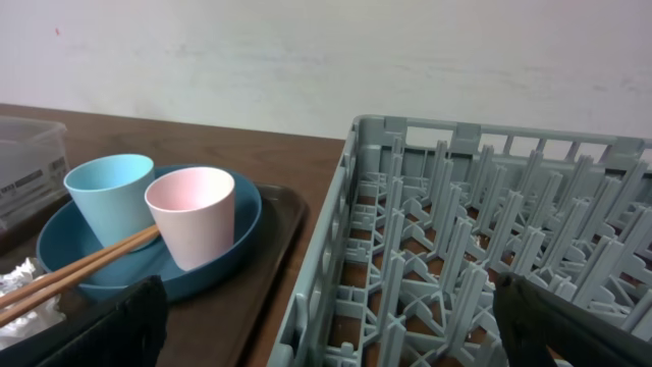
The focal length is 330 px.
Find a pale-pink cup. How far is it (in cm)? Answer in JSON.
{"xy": [191, 195], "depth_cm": 32.4}
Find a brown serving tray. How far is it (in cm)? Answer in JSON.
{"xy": [211, 319], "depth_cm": 28.3}
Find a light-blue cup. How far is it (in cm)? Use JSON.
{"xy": [105, 210], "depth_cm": 29.5}
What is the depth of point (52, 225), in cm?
30.8
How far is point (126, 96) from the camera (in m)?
0.69
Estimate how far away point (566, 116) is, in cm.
52.4
